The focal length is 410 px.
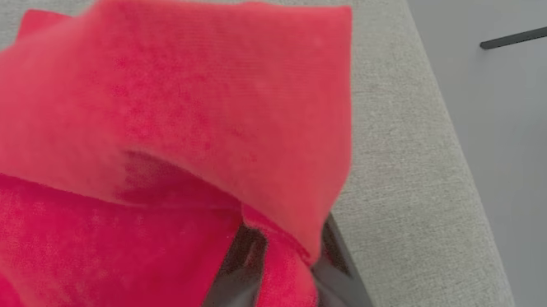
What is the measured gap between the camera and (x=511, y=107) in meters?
0.805

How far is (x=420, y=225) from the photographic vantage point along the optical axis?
0.766ft

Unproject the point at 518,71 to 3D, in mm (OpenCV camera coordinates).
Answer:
(512, -172, 834)

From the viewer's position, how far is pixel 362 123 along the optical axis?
0.823ft

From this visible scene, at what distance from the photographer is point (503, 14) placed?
2.820 feet

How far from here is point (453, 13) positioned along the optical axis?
836 mm

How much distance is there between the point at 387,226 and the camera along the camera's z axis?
0.754 ft

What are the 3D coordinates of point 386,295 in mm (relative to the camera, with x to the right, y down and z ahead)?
(58, 73, 209)

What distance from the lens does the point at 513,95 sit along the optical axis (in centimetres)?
81.4

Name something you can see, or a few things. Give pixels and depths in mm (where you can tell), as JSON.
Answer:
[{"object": "floor", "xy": [539, 136], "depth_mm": 800}, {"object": "shirt", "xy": [86, 176]}]

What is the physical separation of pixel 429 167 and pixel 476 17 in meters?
0.742

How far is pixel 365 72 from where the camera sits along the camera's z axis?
0.875 ft
